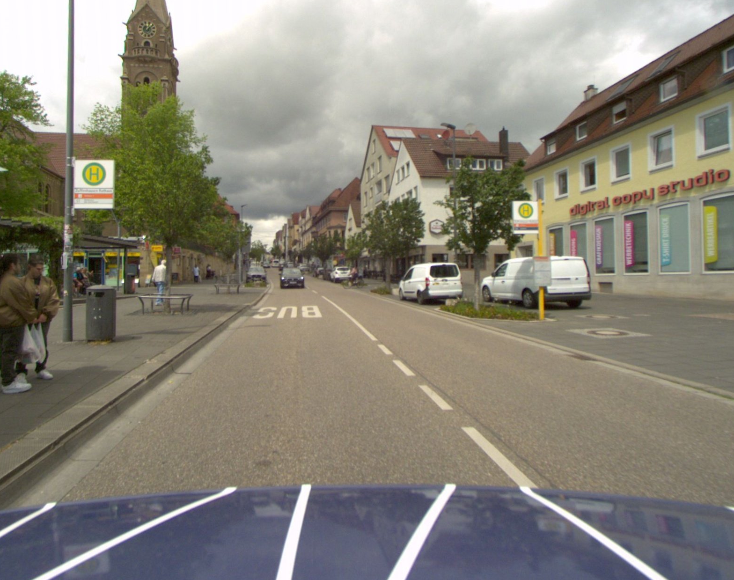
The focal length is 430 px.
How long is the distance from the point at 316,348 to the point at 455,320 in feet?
20.5

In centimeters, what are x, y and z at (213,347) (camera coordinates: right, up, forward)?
(-339, -124, 887)

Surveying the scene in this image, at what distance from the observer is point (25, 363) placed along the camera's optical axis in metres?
4.31

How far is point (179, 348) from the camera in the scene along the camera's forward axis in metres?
7.70

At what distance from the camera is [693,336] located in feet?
33.8

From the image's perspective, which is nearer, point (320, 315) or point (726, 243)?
point (320, 315)

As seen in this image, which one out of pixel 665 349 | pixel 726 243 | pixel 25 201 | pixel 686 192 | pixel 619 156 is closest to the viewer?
pixel 665 349

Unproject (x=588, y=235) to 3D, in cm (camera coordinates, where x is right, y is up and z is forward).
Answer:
(1091, 280, 2341)

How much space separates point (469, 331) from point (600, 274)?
46.9 feet

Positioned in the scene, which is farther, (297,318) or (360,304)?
(360,304)

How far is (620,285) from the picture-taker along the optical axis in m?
21.5

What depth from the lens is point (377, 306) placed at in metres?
17.9

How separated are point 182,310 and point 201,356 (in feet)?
23.1

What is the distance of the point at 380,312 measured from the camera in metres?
15.5

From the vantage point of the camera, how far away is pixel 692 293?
18.2 meters

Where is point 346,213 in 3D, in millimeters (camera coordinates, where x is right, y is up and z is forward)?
(-3908, 12413, 68943)

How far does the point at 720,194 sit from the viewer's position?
17.1 meters

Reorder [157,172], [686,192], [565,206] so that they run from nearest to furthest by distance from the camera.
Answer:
[157,172] → [686,192] → [565,206]

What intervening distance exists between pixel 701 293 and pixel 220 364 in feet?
59.7

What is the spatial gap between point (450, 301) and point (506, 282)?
246 centimetres

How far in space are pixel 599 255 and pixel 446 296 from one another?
9887mm

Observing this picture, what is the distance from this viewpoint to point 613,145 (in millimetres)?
21601
